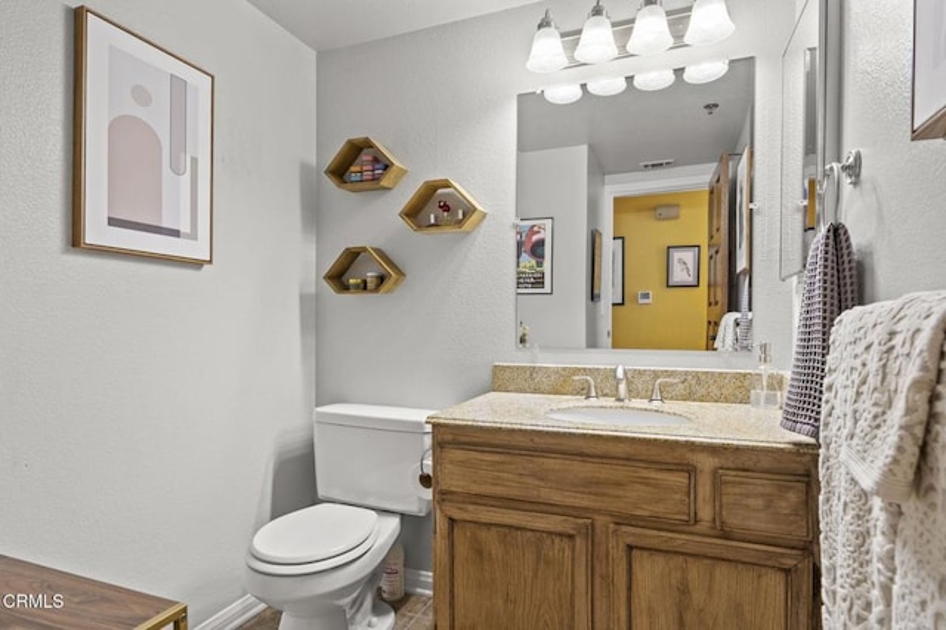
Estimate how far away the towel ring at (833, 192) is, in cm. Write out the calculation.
Opposite edges: (850, 150), (837, 222)
Actual size ≈ 16.5 cm
Size in pixels = √((850 - 837)² + (222 - 150)²) = 73 px
Focal length ≈ 560 px
Distance from the camera = focal length × actual size / size in pixels = 560 × 16.5 / 73 = 126.6 cm
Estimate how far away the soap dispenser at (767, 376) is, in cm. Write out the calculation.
Opposite edges: (766, 342), (765, 408)
Actual size ≈ 20.3 cm
Size in pixels = √((766 - 765)² + (408 - 342)²) = 66 px
Distance from the camera = focal length × actual size / size in pixels = 560 × 20.3 / 66 = 172.2 cm
